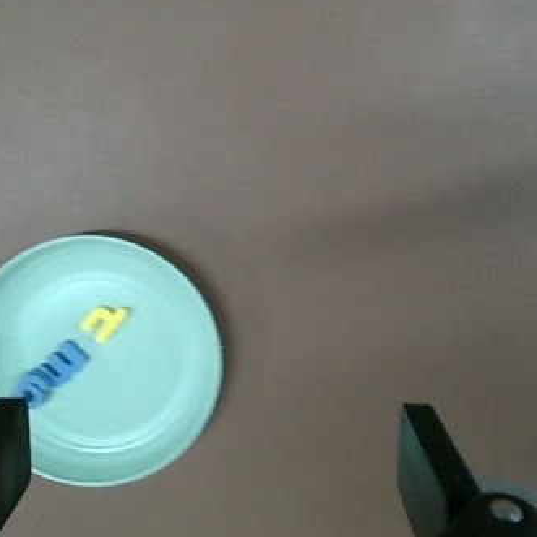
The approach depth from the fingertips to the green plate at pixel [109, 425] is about 13.1 in.
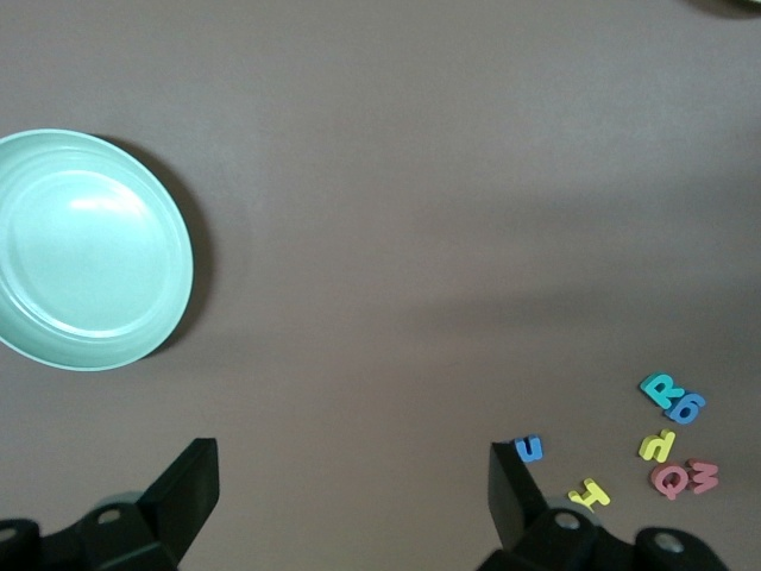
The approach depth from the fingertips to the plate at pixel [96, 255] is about 9.3 in.
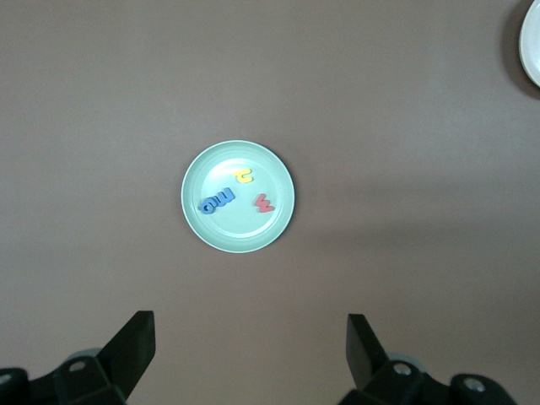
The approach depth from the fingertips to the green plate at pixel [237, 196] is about 17.2 in.
